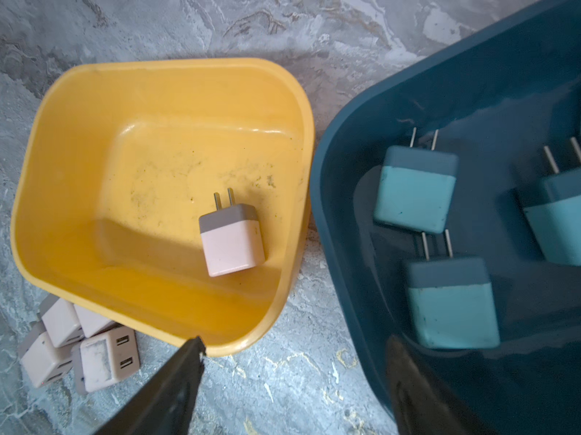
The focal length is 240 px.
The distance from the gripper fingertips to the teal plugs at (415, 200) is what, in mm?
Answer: Approximately 105 mm
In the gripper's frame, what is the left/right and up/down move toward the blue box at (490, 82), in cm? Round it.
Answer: Right by 11 cm and up by 9 cm
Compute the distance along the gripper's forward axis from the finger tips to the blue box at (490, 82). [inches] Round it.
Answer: Approximately 4 in
